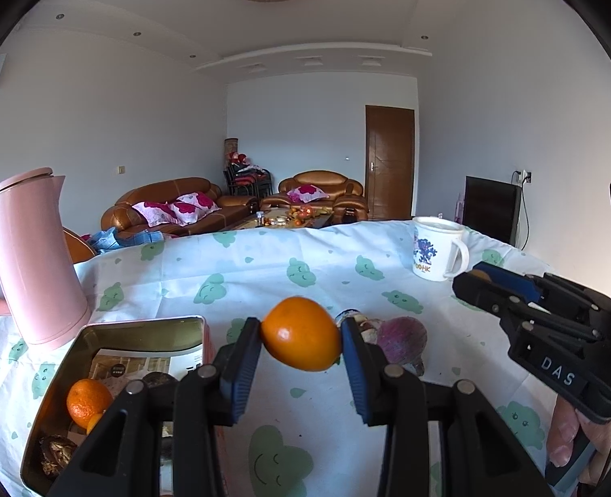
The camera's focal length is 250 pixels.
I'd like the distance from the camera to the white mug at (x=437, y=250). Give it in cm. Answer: The depth is 36.7 centimetres.
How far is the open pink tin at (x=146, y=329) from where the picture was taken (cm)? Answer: Around 20.3 centimetres.
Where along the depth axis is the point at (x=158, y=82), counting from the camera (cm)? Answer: Around 234.2 centimetres.
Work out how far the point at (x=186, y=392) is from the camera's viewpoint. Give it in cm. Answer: Close to 6.1 centimetres.
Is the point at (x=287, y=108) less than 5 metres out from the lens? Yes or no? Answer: Yes
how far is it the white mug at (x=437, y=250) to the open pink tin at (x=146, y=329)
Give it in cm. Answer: Just about 42.0 centimetres.
